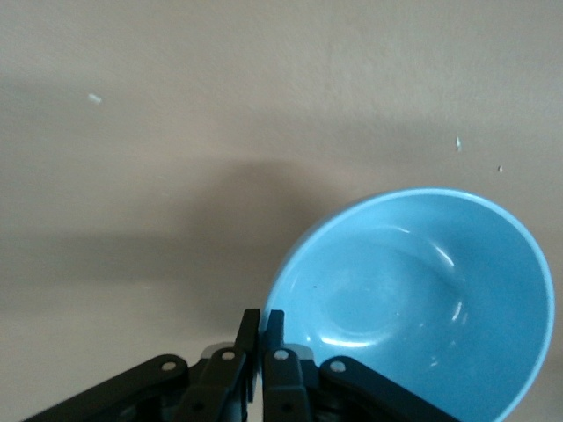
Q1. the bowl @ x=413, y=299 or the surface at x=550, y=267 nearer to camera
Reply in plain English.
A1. It's the bowl @ x=413, y=299.

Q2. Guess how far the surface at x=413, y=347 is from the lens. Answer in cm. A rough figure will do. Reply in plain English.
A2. It's 19 centimeters away.

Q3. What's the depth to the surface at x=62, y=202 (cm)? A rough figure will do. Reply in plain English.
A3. 20 centimeters.

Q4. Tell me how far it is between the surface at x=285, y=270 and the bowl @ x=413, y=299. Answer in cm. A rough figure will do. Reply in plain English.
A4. Roughly 9 centimeters.

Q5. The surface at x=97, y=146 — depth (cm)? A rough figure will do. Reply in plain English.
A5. Somewhere near 19 centimeters.

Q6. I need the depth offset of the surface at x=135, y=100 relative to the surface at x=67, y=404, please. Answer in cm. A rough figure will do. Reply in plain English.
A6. The gap is 10 centimeters.

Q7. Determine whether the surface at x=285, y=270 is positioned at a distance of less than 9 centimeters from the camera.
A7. no

